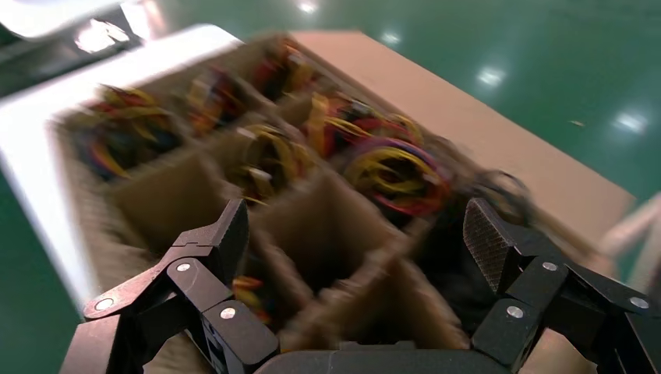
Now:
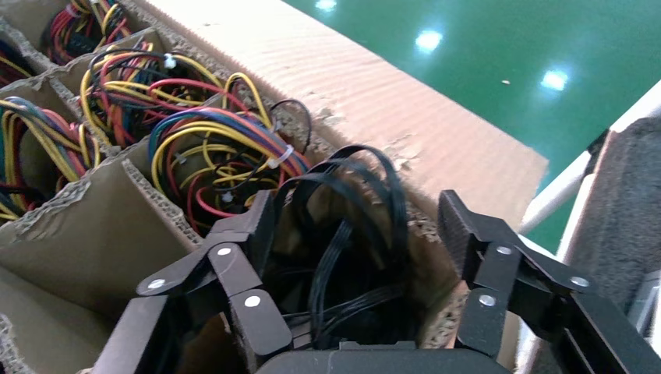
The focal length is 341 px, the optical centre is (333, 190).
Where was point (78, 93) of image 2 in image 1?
[285, 122]
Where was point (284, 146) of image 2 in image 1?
[441, 169]
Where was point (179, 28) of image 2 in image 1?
[352, 81]
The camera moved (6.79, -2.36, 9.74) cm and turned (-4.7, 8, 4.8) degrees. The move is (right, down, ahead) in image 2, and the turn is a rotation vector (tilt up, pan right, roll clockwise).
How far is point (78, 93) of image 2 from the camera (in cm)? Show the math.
Match in image 1: (285, 122)
Lens distortion: small
Without the rotation = (285, 122) rotated by (4.7, -8, -4.8) degrees = (227, 96)
Shift in x = 227 - 78 = 149 px
Pixels from centre = 227 - 333 = -106 px
Depth = (focal length × move right - pixels from centre × move ahead) / shift = (341 × 6.79 - (-106) × 9.74) / 149 = (2315.39 - (-1032.44)) / 149 = 3347.83 / 149 = 22.5 cm
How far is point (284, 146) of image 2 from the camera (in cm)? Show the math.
Match in image 1: (441, 169)
Lens distortion: small
Without the rotation = (441, 169) rotated by (4.7, -8, -4.8) degrees = (388, 135)
Shift in x = 388 - 284 = 104 px
Pixels from centre = 388 - 333 = 55 px
Depth = (focal length × move right - pixels from centre × move ahead) / shift = (341 × 6.79 - 55 × 9.74) / 104 = (2315.39 - 535.7) / 104 = 1779.69 / 104 = 17.1 cm
